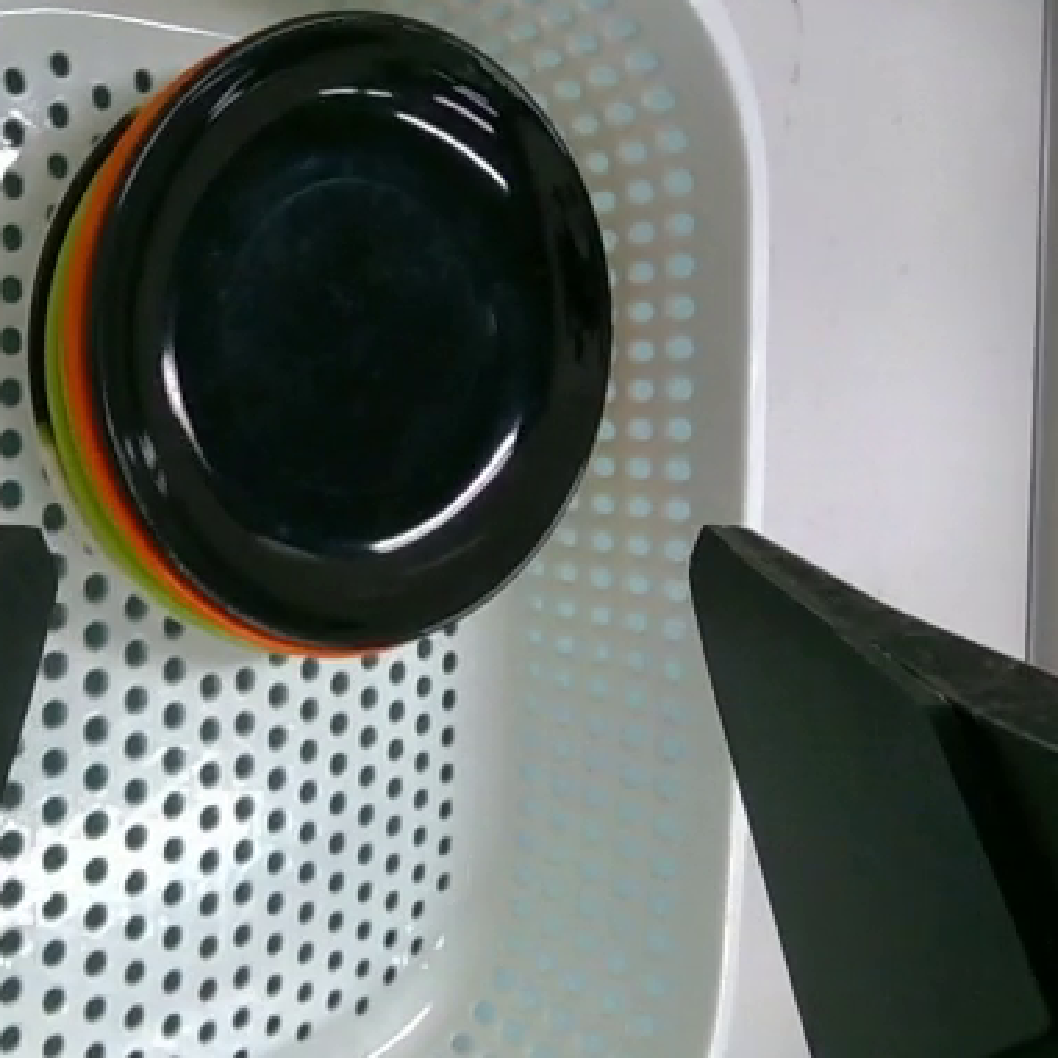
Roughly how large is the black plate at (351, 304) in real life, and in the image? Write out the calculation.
Actual size ≈ 14.5 cm
Opposite edges: (332, 14), (369, 644)
Apparent size = √((369 − 332)² + (644 − 14)²) = 631 px
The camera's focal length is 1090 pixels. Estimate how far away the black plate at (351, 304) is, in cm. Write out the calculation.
Distance from the camera = focal length × actual size / apparent size = 1090 × 14.5 / 631 = 25.0 cm
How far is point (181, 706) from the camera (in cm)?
28.1
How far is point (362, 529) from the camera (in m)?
0.261
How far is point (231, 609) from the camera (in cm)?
23.8
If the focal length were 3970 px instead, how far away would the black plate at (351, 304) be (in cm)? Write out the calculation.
Distance from the camera = focal length × actual size / apparent size = 3970 × 14.5 / 631 = 91.2 cm
